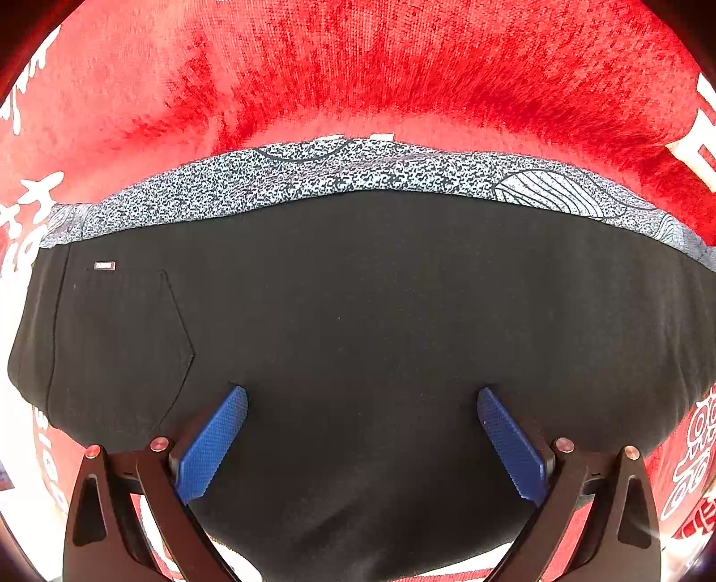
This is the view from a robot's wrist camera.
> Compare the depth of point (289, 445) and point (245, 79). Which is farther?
point (245, 79)
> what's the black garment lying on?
red fabric with white lettering
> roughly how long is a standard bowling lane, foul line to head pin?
about 18 m (60 ft)
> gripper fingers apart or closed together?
apart
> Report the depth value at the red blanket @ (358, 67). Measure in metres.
0.132
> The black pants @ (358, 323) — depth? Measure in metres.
0.128
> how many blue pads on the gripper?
two
